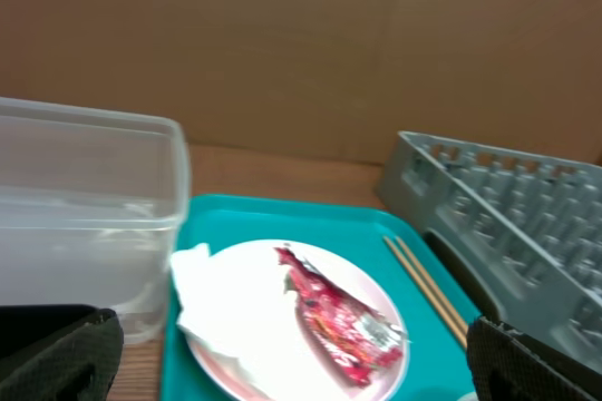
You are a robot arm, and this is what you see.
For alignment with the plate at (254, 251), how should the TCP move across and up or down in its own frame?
Left 0.041 m, then down 0.130 m.
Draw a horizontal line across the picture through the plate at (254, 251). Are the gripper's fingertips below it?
Yes.
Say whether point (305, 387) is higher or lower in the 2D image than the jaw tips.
Lower.
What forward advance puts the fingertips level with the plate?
Around 0.230 m.
